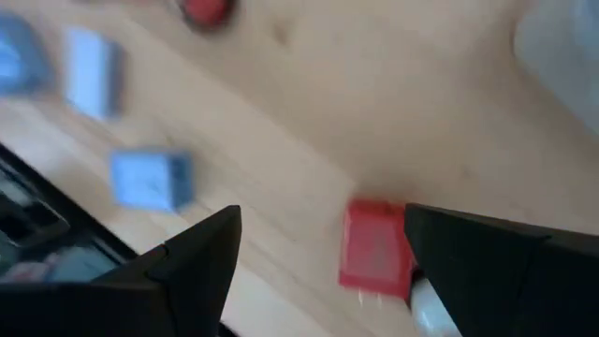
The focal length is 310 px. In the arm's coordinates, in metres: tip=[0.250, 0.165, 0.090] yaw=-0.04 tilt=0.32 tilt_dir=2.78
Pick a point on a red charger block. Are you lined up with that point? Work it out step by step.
Red charger block: at (377, 256)
Spot straight below the gripper: (360, 155)
Offset right in the image: about 0.017 m
Offset up in the image: about -0.058 m
Image right, in the arm's axes = (cos(yaw), sin(yaw)) = (cos(-0.04), sin(-0.04)) = (0.999, -0.040)
Image up, in the arm's axes = (-sin(yaw), cos(yaw)) = (0.040, 0.999)
Move = offset right * image right + offset up * image up = 0.017 * (0.999, -0.040) + (-0.058) * (0.040, 0.999) = (0.015, -0.059) m
Target = tip + move = (0.250, 0.165) + (0.015, -0.059) = (0.265, 0.106) m
Distance to move = sqrt(0.015^2 + (-0.059)^2) = 0.061 m
Lined up (within 0.02 m)? 0.061 >= 0.02, so no
